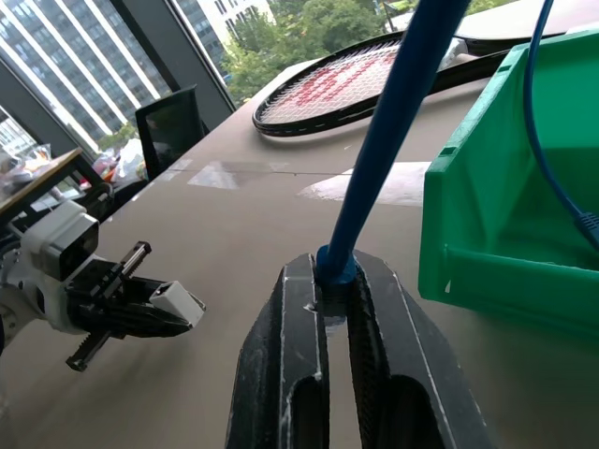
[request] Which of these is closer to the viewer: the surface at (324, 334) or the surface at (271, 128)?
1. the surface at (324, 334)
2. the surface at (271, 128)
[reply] 1
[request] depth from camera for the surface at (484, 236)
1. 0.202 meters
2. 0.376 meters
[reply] 1
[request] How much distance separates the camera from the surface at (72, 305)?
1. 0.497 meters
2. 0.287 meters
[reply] 2
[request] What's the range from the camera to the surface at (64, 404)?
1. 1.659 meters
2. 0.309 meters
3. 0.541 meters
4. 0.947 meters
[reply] 2
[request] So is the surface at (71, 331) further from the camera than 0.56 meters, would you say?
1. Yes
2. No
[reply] 2
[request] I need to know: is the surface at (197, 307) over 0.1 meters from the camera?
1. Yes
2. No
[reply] 1
